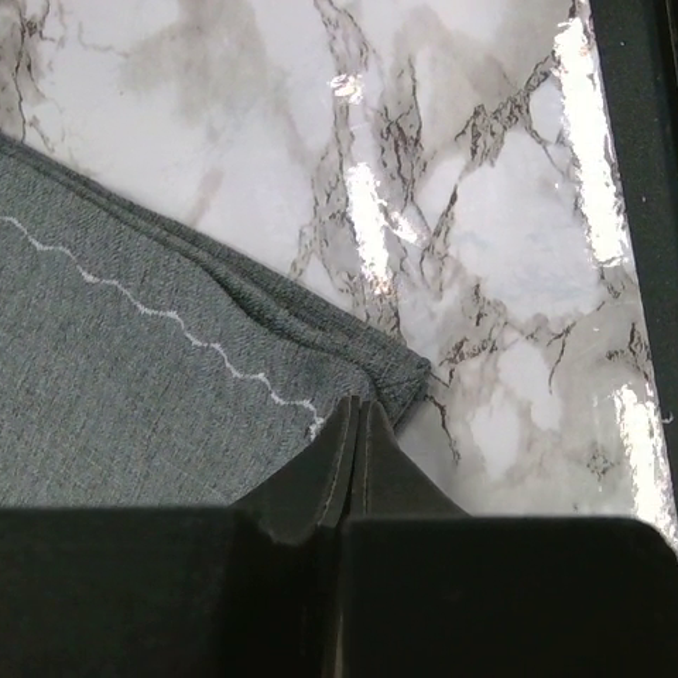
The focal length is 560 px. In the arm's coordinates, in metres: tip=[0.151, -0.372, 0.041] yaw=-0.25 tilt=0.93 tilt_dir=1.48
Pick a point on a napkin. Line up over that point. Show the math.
Napkin: pixel (102, 355)
Going straight down, the gripper lands at: (383, 408)
Error right in the picture ≈ -0.096 m
Error up in the picture ≈ 0.018 m
Picture right, in the arm's axes = (cos(yaw), sin(yaw)) = (cos(-0.25), sin(-0.25)) = (0.969, -0.247)
Picture up, in the arm's axes = (-sin(yaw), cos(yaw)) = (0.247, 0.969)
Move = error right · picture right + error up · picture up = -0.096 · (0.969, -0.247) + 0.018 · (0.247, 0.969) = (-0.089, 0.041) m
Goal = tip + move = (0.151, -0.372) + (-0.089, 0.041) = (0.062, -0.331) m
Distance to move = √((-0.089)² + 0.041²) = 0.098 m
Already lined up (within 0.02 m)? 0.098 ≥ 0.02, so no
